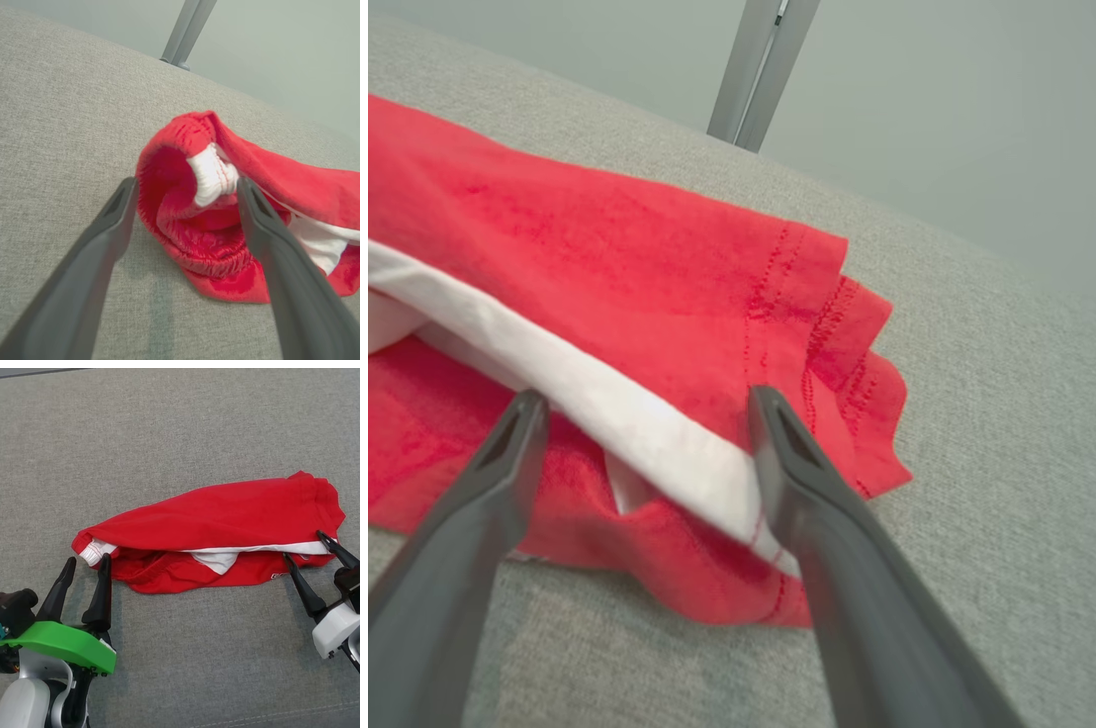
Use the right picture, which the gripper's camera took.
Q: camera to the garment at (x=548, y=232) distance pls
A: About 12 centimetres.
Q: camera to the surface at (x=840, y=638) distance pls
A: About 7 centimetres.
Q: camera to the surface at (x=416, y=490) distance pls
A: About 10 centimetres.
